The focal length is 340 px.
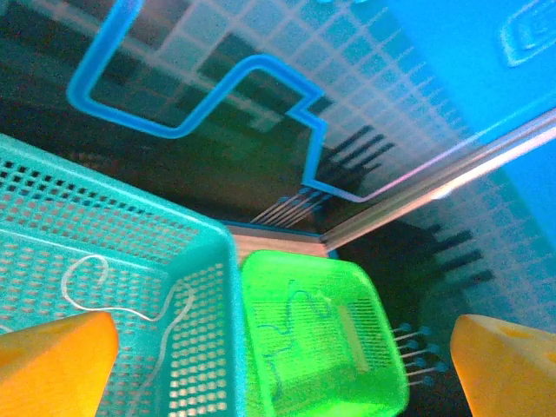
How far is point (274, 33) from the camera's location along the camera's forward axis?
31.3 centimetres

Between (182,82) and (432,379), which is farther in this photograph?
(432,379)

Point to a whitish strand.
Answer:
(131, 311)

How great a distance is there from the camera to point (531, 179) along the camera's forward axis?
2.061 feet

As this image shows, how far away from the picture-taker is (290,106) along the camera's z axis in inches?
16.11

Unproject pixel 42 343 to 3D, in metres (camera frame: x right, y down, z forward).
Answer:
(-0.051, 0.029, 0.072)

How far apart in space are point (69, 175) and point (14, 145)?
4.9cm

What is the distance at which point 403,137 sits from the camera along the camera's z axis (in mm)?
553

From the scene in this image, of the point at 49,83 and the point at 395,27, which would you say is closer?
the point at 49,83

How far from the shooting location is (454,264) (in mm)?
697

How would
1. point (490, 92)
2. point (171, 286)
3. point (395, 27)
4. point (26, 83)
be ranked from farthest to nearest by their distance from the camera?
1. point (490, 92)
2. point (171, 286)
3. point (395, 27)
4. point (26, 83)

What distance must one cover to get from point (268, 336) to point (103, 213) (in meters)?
0.32

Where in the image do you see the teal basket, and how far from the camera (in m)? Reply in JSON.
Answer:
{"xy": [213, 296], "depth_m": 0.416}

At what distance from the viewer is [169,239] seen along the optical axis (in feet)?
1.41

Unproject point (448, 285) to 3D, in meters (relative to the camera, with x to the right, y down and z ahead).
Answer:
(0.355, 0.161, 0.699)

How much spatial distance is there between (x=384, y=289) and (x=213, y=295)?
1.650ft

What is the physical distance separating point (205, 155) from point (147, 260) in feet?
0.52

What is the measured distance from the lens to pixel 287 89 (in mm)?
383

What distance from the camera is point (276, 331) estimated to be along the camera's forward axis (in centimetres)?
56.7
